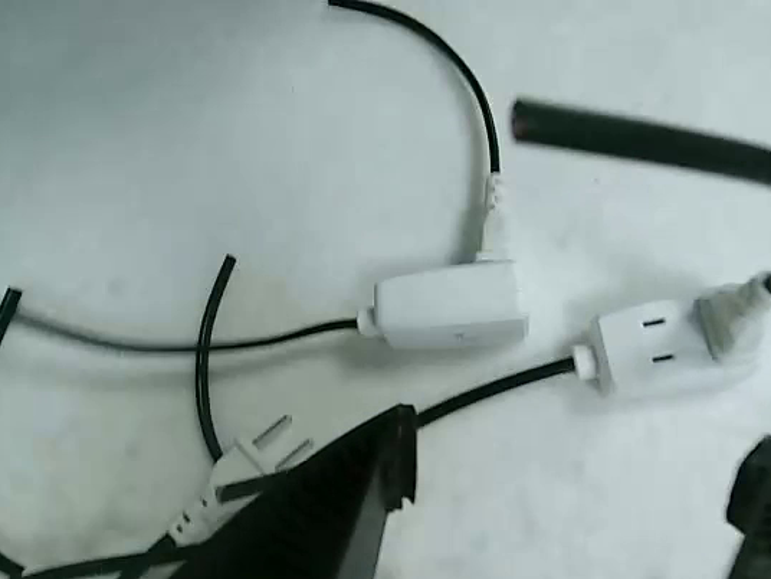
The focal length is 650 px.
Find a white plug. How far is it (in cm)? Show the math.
Position in the image: (646, 349)
Edge pixels: (656, 301), (670, 394)
Size in pixels = √((670 − 656)² + (394 − 301)²) = 94 px
Real size ≈ 3.0 cm
Depth = focal length × real size ÷ size in pixels = 650 × 3.0 ÷ 94 = 20.7 cm
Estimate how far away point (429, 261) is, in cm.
25.2
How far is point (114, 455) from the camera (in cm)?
25.7
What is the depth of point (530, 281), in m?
0.24
